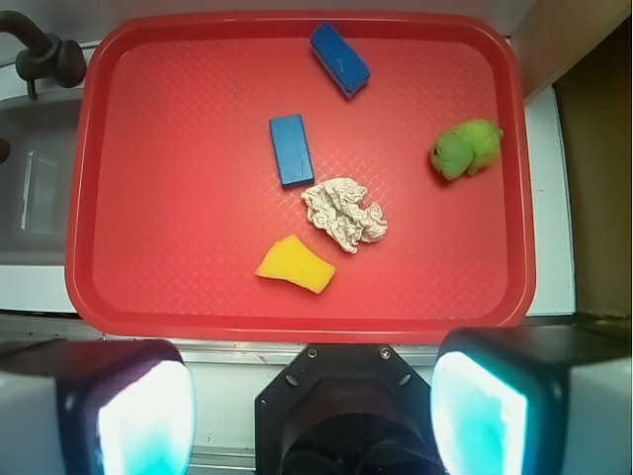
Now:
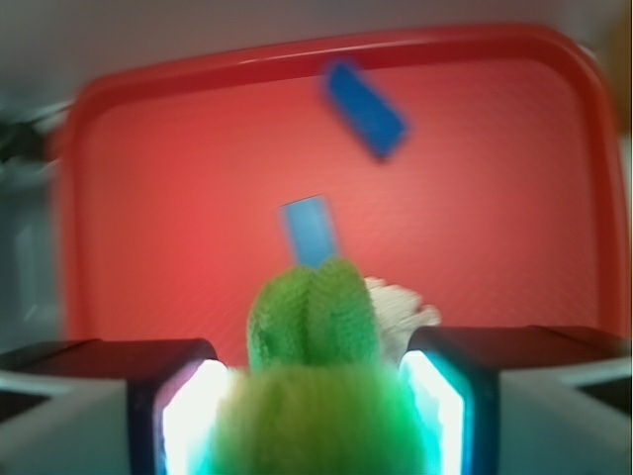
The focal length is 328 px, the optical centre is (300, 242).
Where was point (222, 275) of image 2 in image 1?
[216, 171]
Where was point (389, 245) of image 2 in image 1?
[348, 160]
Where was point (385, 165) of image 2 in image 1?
[350, 103]
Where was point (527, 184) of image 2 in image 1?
[453, 128]
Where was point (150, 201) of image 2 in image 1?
[167, 110]
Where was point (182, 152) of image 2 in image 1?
[199, 77]
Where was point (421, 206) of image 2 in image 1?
[374, 134]
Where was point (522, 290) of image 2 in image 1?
[445, 204]
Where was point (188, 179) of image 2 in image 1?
[200, 97]
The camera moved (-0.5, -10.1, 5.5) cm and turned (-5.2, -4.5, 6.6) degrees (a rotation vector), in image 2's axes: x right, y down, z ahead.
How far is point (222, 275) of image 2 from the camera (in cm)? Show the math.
Match in image 1: (216, 171)
Lens distortion: small
With the camera's turn undone = (216, 171) rotated by (5.2, 4.5, -6.6) degrees = (232, 150)
Parallax in y = 150 - 275 = -125 px
Pixels from centre = 150 - 242 = -92 px
Depth = (focal length * move down - pixels from centre * move ahead) / parallax = (328 * (-10.1) - (-92) * 5.5) / (-125) = (-3312.8 - (-506)) / (-125) = -2806.8 / (-125) = 22.5 cm
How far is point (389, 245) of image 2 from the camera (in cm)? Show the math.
Match in image 1: (348, 160)
Lens distortion: small
With the camera's turn undone = (348, 160) rotated by (5.2, 4.5, -6.6) degrees = (364, 119)
Parallax in y = 119 - 245 = -126 px
Pixels from centre = 119 - 242 = -123 px
Depth = (focal length * move down - pixels from centre * move ahead) / parallax = (328 * (-10.1) - (-123) * 5.5) / (-126) = (-3312.8 - (-676.5)) / (-126) = -2636.3 / (-126) = 20.9 cm
